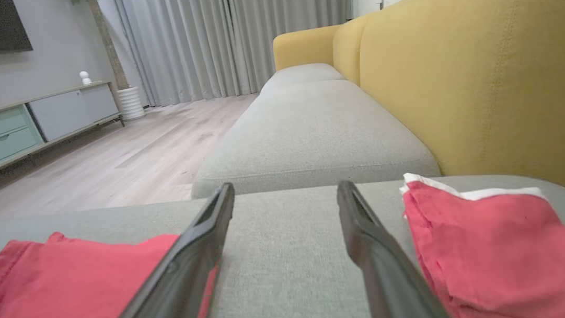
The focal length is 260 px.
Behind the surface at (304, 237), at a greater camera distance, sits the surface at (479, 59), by 15.6 centimeters.
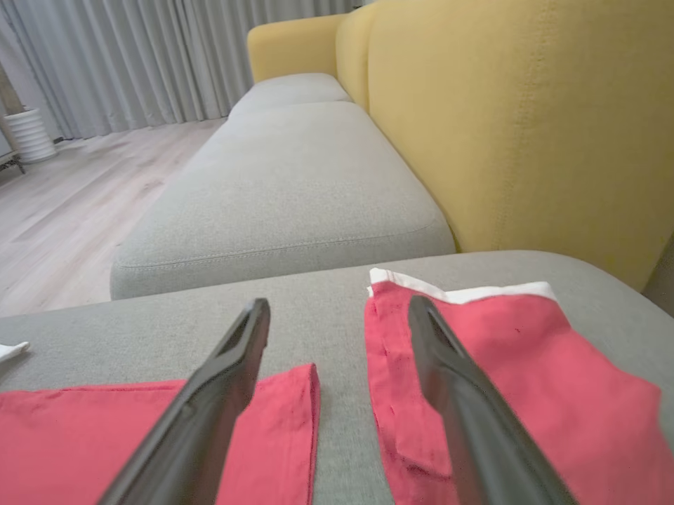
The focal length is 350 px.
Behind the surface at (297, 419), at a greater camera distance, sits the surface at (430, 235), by 32.0 centimeters.
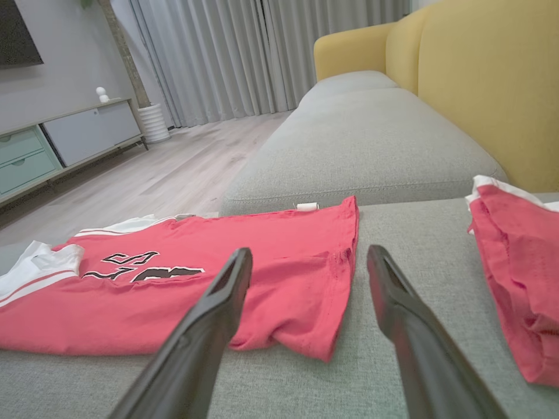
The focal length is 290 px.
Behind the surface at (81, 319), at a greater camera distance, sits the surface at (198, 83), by 342.2 centimeters.
